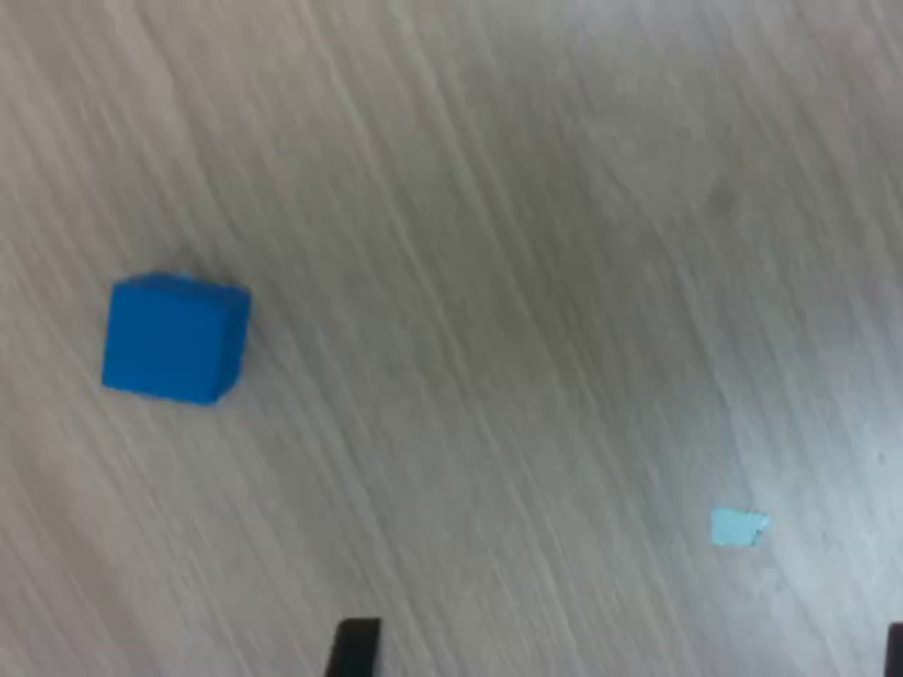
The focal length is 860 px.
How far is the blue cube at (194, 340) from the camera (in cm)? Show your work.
Physical span ≈ 3.2 cm
Opposite edges: (109, 327), (243, 348)
Apparent span = sqrt((243 - 109)^2 + (348 - 327)^2) = 136 px
Depth = focal length * physical span / apparent span = 860 * 3.2 / 136 = 20.2 cm
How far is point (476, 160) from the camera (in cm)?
21.5
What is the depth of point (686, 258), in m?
0.22
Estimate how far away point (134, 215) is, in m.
0.22
